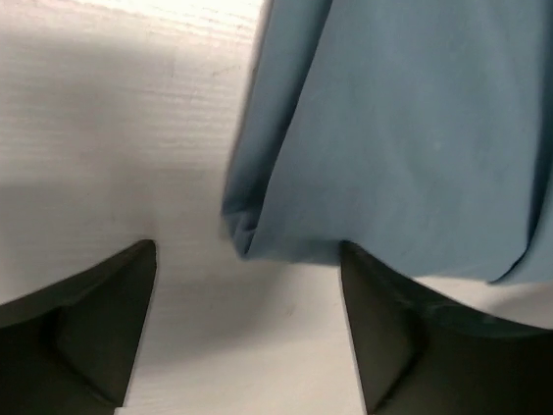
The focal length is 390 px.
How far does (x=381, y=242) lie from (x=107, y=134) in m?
0.121

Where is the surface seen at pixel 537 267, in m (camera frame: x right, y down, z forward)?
(0.152, 0.035, 0.229)

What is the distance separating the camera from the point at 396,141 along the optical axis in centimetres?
15.5

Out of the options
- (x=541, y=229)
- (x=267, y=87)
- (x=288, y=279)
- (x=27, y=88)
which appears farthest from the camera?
(x=541, y=229)

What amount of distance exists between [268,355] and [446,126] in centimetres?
13.8

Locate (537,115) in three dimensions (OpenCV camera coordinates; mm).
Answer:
(123, -43, 184)

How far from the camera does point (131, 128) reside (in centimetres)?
13.0

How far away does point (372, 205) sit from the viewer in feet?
0.532

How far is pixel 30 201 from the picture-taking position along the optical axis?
0.417 ft

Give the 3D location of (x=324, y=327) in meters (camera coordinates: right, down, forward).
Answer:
(0.025, 0.063, 0.205)

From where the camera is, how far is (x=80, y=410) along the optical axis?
0.289 feet

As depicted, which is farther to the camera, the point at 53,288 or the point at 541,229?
the point at 541,229

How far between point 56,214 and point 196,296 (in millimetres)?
67

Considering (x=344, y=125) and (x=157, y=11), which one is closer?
(x=157, y=11)

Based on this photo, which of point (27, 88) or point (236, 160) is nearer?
point (27, 88)

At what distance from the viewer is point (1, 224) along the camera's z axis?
126 millimetres

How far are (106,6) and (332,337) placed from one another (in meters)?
0.183

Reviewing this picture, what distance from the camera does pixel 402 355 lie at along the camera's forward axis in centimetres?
8.3

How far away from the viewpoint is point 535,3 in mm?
159

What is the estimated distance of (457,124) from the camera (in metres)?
0.165

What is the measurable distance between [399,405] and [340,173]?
87mm

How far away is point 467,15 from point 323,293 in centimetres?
13.4

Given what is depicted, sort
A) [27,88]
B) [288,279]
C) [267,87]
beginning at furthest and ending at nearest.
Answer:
1. [288,279]
2. [267,87]
3. [27,88]
